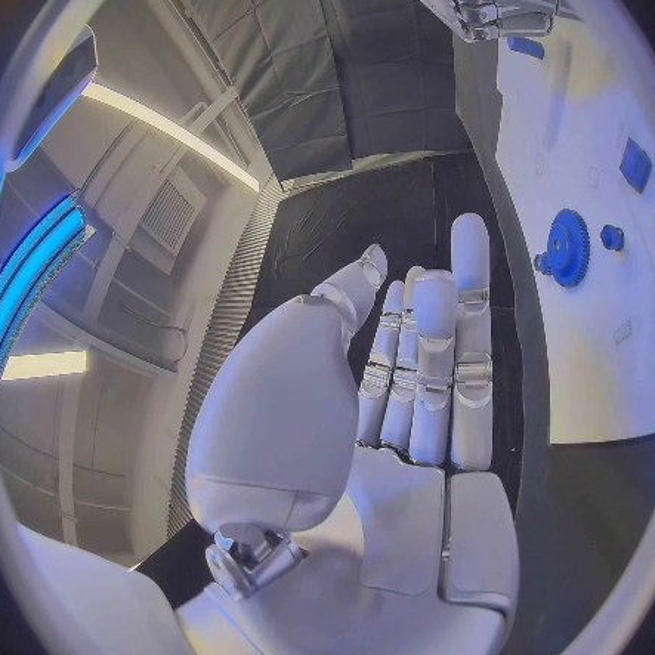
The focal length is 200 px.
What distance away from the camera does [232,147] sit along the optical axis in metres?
2.110

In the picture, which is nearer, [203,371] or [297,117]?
[297,117]

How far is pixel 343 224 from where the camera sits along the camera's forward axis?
3.375 ft

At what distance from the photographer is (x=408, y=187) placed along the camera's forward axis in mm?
885

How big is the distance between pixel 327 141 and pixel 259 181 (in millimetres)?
1163

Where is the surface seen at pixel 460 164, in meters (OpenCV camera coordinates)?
(0.673, -0.677, 0.768)

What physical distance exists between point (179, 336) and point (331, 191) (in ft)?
5.015

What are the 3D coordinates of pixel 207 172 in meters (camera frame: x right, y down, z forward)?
(-1.290, -1.317, 1.703)

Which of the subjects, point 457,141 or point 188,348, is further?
point 188,348

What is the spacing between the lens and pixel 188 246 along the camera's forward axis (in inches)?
61.93

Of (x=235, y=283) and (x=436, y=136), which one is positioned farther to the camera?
(x=235, y=283)

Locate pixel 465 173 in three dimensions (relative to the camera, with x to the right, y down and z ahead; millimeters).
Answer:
(667, -614, 741)

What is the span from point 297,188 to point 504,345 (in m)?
1.530

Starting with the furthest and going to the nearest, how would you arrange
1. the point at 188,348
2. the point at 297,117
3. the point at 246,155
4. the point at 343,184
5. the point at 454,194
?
the point at 246,155 > the point at 188,348 > the point at 343,184 > the point at 297,117 > the point at 454,194

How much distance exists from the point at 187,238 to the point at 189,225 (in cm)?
10.3

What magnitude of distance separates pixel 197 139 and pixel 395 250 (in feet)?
5.061

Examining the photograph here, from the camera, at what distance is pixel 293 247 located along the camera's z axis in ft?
3.885

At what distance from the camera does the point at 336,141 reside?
1.016 metres

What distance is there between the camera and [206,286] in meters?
1.556

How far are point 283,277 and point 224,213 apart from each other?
45.14 inches

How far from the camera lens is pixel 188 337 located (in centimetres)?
145.9

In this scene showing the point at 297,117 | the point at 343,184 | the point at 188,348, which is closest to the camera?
the point at 297,117

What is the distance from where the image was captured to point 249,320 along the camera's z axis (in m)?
1.198
